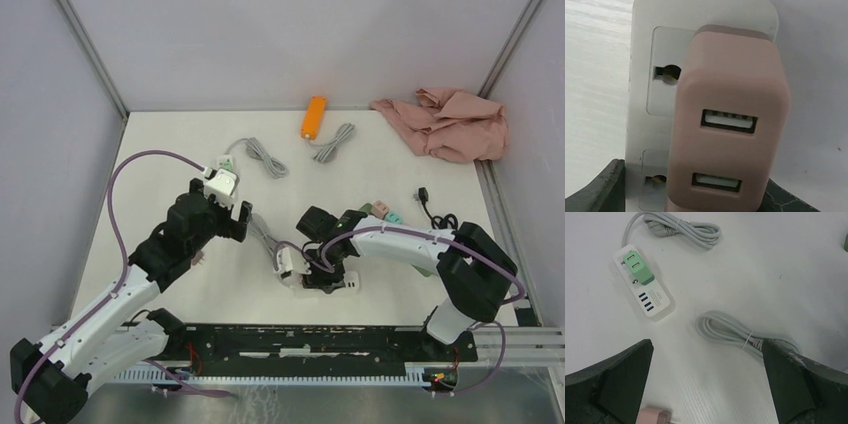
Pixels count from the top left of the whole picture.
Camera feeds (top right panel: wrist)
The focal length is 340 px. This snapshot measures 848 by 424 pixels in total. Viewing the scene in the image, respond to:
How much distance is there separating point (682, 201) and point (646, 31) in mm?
57

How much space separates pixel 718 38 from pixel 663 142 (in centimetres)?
5.2

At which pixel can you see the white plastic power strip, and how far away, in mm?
(669, 10), 110 mm

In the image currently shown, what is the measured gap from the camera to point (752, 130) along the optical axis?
0.270 ft

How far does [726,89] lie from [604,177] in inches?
2.40

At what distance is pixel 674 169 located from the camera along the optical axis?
8.6 centimetres

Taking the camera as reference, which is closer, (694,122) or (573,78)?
(694,122)

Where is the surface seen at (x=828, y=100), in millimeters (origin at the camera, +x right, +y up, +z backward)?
(56, 2, -159)

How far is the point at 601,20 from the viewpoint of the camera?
14.6 centimetres

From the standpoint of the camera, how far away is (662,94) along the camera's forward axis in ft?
0.399

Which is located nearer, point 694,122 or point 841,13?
point 694,122

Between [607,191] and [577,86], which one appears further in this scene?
[577,86]

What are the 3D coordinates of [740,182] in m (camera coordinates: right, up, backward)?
(0.009, -0.021, -0.089)

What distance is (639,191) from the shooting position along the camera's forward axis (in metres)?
0.142

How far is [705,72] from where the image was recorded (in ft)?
0.253

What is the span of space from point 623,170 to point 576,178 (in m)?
0.075

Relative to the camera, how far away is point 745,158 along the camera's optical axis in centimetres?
8.5

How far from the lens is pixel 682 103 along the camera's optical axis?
7.8 centimetres
